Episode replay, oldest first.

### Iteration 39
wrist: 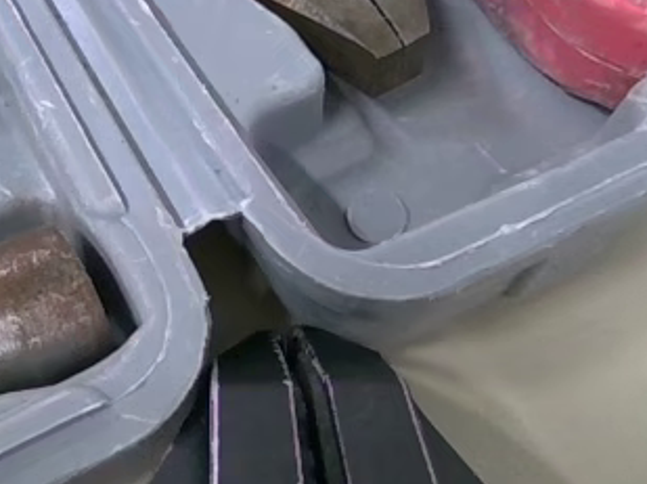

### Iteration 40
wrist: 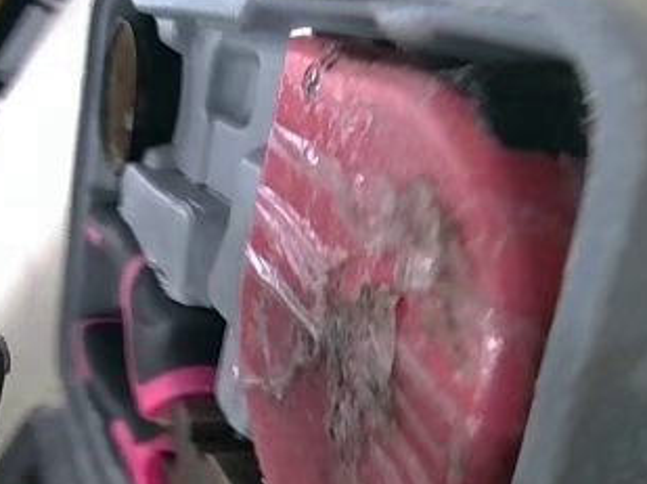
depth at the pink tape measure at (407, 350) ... 79 millimetres
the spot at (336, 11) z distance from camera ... 101 millimetres
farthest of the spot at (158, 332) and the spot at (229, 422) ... the spot at (158, 332)
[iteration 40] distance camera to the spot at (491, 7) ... 70 millimetres
